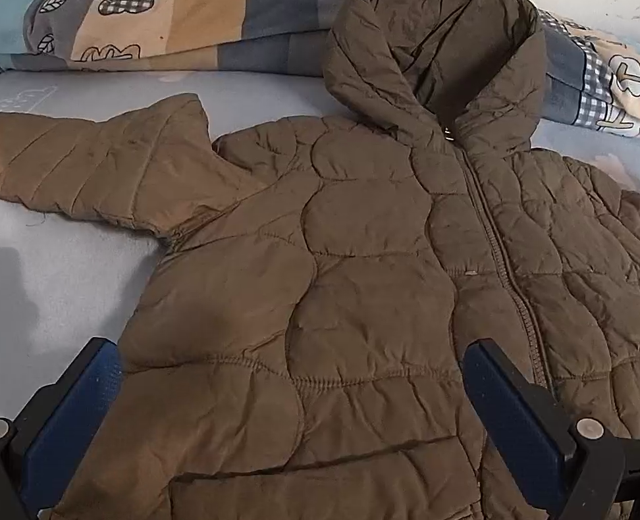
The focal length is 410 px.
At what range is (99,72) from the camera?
0.544 meters

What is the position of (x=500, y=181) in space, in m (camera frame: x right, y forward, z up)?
(0.177, 0.362, 0.073)

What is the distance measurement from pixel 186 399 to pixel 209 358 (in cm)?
2.6

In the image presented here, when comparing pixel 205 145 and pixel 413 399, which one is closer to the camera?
pixel 413 399

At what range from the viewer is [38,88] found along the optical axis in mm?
499

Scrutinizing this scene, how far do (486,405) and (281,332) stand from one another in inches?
5.43

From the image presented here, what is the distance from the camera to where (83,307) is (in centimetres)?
24.3

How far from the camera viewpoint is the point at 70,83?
0.513m

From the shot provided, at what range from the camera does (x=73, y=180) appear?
0.295 meters

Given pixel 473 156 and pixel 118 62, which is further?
pixel 118 62

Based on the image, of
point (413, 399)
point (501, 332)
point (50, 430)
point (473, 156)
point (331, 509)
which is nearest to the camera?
point (50, 430)

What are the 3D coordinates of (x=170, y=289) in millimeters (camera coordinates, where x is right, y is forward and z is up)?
(-87, 224, -19)

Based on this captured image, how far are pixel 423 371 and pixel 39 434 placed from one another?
0.601 ft

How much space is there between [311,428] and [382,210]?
0.180m

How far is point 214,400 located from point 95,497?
0.076 metres

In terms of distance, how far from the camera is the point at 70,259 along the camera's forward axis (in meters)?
0.271

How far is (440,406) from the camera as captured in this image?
19.1cm

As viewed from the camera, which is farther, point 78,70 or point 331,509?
point 78,70

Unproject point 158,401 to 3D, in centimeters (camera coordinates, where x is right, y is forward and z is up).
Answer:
(-7.5, 17.3, -6.9)

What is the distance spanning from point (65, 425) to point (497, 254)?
0.285 meters

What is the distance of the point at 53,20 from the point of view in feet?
1.432

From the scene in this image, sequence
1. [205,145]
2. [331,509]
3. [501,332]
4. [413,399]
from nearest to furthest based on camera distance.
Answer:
[331,509]
[413,399]
[501,332]
[205,145]

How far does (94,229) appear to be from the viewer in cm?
29.5
